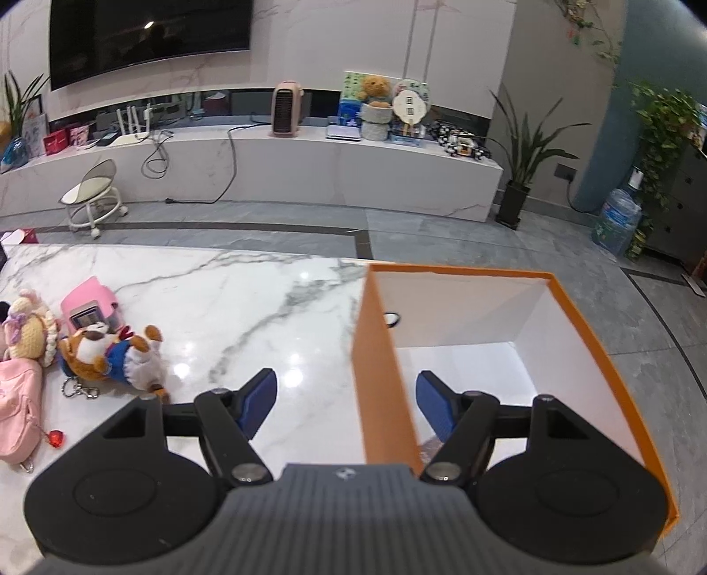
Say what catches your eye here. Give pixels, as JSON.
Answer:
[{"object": "red heart charm", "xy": [55, 437]}, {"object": "pink backpack", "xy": [16, 406]}]

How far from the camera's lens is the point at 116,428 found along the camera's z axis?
64 millimetres

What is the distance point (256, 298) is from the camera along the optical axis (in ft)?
1.32

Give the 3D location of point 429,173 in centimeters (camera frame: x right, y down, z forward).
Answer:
(35.9, -55.5, 137.0)

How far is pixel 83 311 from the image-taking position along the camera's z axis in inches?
10.69

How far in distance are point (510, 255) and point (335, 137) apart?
3.042 ft

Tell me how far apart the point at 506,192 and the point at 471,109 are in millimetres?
460

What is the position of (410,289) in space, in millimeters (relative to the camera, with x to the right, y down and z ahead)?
(57, -9, 302)

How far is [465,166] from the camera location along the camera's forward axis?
134.6 cm

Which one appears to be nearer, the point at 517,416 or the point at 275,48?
the point at 517,416

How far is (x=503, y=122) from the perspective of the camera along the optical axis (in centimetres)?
142.8

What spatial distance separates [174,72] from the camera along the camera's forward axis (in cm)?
118.1

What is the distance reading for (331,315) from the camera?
39.7cm

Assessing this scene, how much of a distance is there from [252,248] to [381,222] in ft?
1.84

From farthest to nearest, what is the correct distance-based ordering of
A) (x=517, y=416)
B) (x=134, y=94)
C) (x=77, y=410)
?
(x=134, y=94) > (x=77, y=410) > (x=517, y=416)

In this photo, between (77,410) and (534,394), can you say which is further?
(534,394)

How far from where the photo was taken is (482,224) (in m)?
1.53

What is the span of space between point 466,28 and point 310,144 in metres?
0.96
